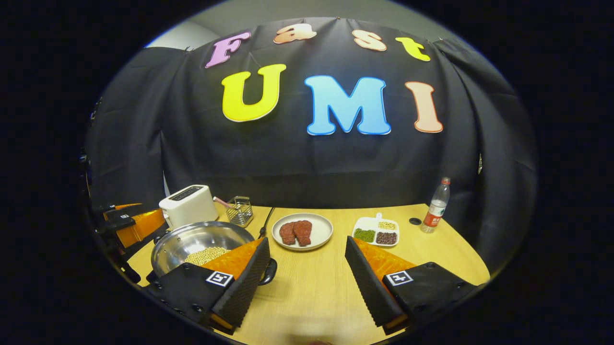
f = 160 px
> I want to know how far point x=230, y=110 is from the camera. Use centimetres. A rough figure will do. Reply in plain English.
About 60 cm from the camera.
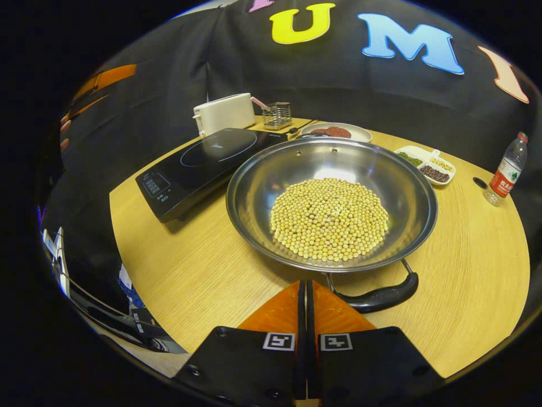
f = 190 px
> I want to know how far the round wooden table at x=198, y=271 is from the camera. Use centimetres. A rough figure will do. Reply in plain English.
About 22 cm from the camera.
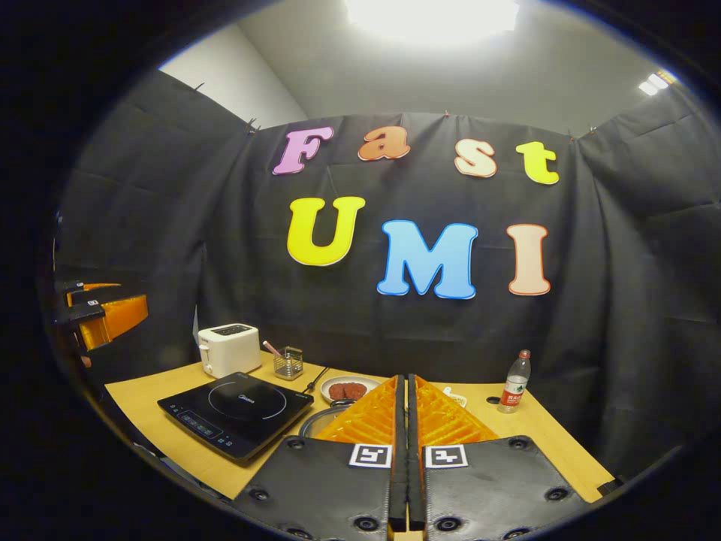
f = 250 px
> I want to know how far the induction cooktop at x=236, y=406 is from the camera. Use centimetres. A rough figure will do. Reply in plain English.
About 41 cm from the camera.
